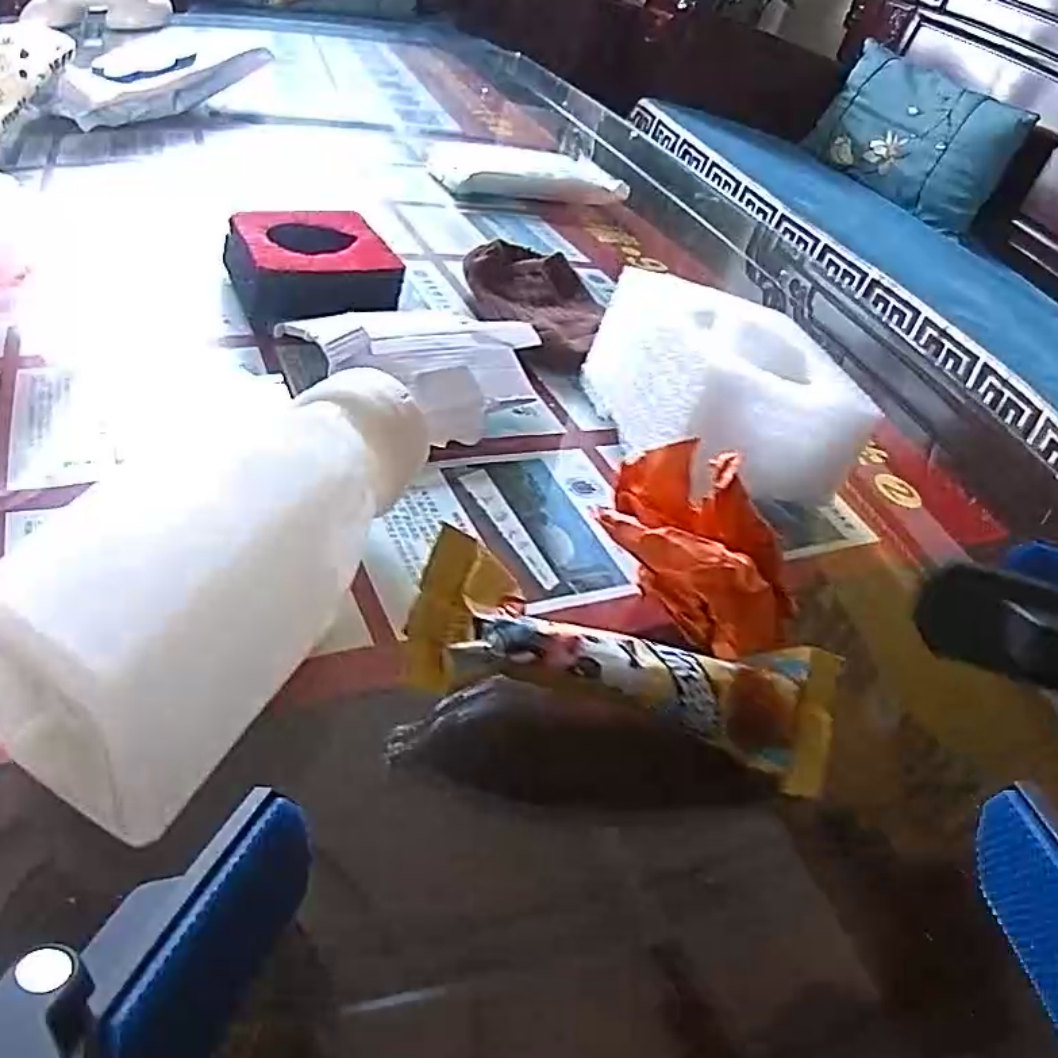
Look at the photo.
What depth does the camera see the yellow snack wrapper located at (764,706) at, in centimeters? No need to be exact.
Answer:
20
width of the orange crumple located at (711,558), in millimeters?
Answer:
38
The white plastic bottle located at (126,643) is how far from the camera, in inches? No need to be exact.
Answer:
5
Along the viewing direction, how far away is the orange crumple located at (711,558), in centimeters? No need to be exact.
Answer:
21
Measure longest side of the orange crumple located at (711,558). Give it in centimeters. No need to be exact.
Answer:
6
